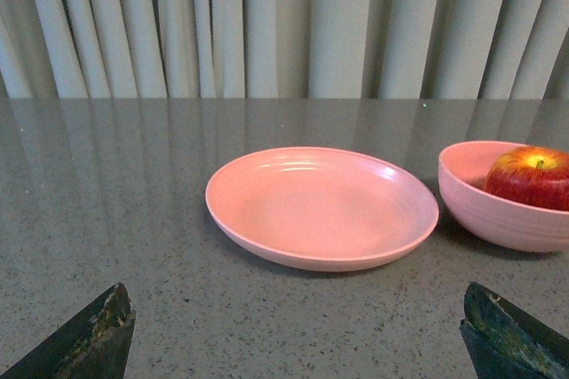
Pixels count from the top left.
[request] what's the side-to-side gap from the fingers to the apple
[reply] Right 20 centimeters.
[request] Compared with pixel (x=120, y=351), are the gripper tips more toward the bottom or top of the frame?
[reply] Top.
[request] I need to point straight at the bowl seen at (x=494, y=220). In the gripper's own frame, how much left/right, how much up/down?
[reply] Right 16 centimeters / down 8 centimeters.
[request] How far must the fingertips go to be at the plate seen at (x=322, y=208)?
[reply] Around 27 centimeters.
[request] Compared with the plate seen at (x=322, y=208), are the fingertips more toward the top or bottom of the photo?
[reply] Bottom.
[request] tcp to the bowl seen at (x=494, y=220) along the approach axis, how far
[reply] Around 16 centimeters.
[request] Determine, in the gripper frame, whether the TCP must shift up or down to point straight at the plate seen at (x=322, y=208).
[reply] Down.
